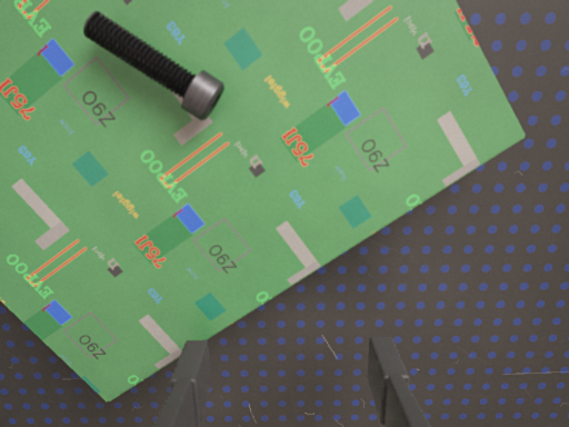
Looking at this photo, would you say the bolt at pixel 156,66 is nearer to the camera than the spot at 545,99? yes
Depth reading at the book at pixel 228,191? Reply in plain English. The z-distance from the camera to the book at pixel 228,191 is 12.7 cm.
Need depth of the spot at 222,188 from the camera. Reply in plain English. The spot at 222,188 lies at roughly 12.7 cm from the camera.
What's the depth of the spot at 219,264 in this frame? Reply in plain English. The spot at 219,264 appears at a camera distance of 13.5 cm.
